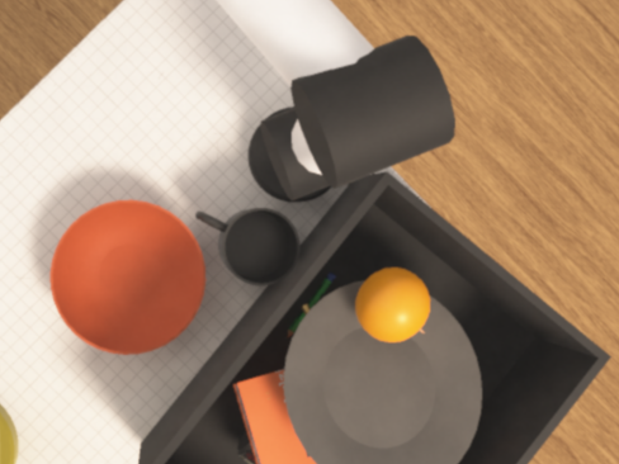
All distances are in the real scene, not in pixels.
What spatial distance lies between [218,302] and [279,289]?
0.119 m

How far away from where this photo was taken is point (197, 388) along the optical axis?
102.3 cm

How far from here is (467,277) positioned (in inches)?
44.15

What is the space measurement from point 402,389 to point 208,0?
49.7 cm

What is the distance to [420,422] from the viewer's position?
1021 millimetres

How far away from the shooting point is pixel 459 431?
1.022 metres

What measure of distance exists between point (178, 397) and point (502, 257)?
1203 millimetres

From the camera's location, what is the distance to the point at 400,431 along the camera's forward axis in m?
1.011

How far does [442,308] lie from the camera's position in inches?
41.06

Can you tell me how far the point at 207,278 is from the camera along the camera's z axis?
1106 millimetres

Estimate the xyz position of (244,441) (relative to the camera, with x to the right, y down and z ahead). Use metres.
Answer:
(-0.074, 0.238, 1.076)

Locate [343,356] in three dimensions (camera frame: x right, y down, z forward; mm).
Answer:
(35, 132, 1008)

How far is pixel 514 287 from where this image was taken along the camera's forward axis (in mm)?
983

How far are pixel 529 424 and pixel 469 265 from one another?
6.96 inches

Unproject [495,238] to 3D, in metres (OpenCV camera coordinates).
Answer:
(0.411, 0.015, 2.139)

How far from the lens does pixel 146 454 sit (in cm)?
100.3
